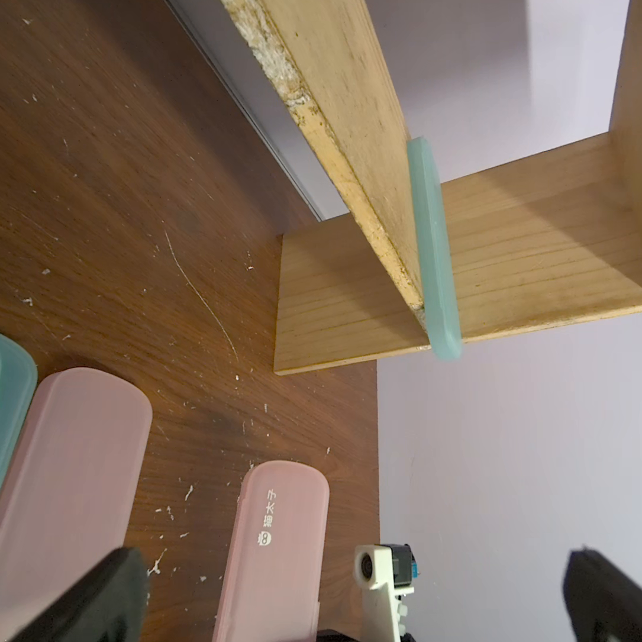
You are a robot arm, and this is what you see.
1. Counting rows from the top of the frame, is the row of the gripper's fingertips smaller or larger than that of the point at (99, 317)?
larger
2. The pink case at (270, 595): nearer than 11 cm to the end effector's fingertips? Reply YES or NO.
NO
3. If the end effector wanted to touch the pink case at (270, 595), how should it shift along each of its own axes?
left by 7.4 cm, down by 21.5 cm and forward by 12.3 cm
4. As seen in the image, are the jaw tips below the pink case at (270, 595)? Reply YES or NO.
NO
